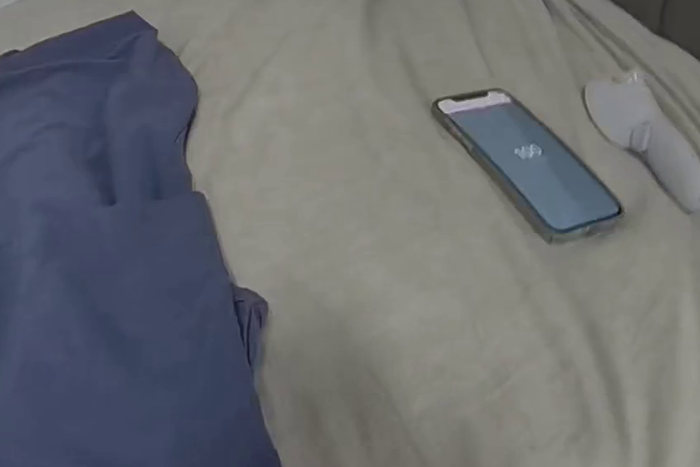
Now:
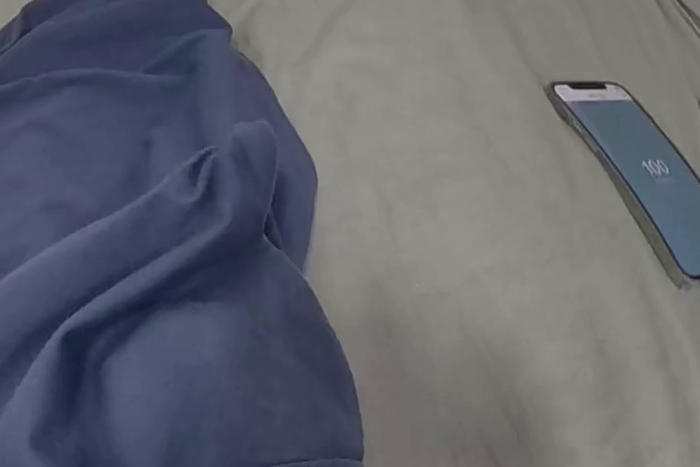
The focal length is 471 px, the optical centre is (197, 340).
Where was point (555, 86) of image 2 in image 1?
[439, 102]
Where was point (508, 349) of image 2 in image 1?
[384, 302]
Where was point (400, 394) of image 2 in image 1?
[300, 341]
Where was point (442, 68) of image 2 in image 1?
[342, 104]
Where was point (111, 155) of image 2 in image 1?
[86, 199]
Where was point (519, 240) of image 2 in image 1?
[395, 226]
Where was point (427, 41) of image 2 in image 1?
[332, 83]
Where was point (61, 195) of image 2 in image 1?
[49, 231]
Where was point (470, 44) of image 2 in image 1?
[368, 80]
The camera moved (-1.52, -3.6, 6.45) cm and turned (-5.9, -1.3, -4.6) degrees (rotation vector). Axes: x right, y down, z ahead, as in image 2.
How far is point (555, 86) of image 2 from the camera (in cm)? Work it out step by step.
In image 1: (439, 102)
Lens distortion: too large to triangulate
Depth ≈ 20.0 cm
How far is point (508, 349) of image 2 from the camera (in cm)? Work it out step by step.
In image 1: (384, 302)
Lens distortion: too large to triangulate
Depth ≈ 14.7 cm
